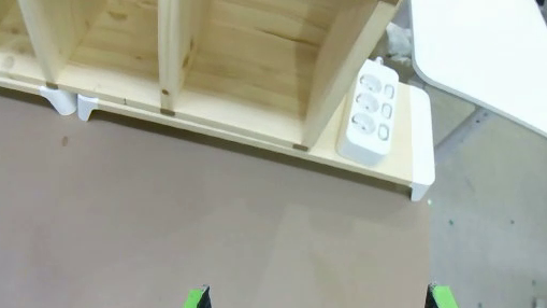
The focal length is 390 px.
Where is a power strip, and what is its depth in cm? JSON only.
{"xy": [370, 123], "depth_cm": 55.5}
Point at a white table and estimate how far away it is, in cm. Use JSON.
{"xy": [480, 25], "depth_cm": 98.9}
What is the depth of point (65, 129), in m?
0.50
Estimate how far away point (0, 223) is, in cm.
42.1
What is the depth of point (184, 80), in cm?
50.2
